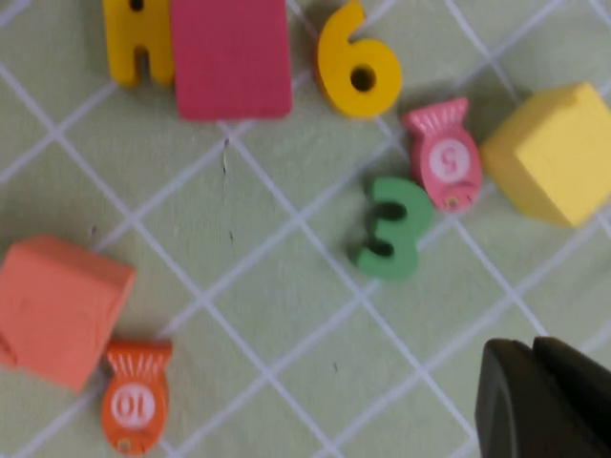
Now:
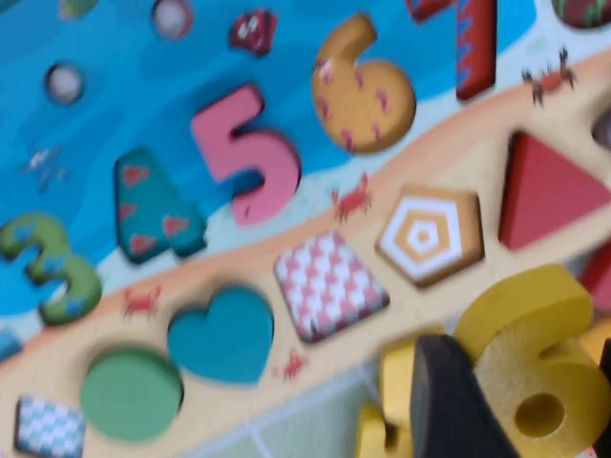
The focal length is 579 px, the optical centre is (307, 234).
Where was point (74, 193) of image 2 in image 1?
out of view
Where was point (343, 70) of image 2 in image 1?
out of view
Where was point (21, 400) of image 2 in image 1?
out of view
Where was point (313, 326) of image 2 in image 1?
out of view
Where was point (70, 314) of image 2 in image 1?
out of view
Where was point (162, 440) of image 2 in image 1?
out of view
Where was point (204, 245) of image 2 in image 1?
out of view
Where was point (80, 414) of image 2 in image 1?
out of view
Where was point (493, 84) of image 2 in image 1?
out of view
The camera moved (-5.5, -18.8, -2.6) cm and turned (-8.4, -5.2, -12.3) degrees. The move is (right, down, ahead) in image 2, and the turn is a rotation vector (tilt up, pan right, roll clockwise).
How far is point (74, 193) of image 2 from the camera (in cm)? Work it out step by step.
Match in image 1: out of view, so can't triangulate
Estimated depth ~ 18.7 cm
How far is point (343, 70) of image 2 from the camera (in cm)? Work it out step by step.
Match in image 1: out of view, so can't triangulate
Estimated depth ~ 17.7 cm
